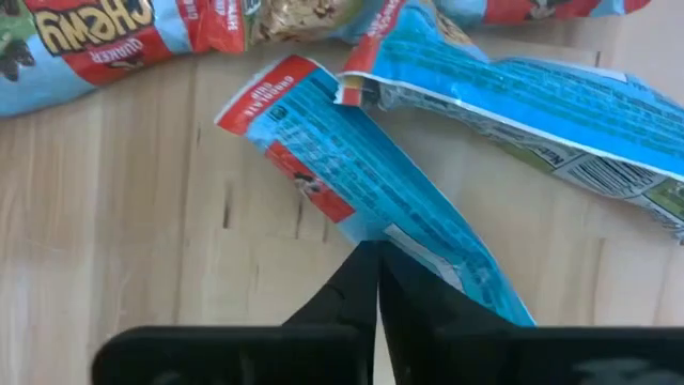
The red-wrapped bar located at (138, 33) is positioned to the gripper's left.
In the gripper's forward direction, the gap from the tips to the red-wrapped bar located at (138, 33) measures 2.0 cm.
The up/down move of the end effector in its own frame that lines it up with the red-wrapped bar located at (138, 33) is 6.5 cm up.
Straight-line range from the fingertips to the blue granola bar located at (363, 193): 2.2 cm.
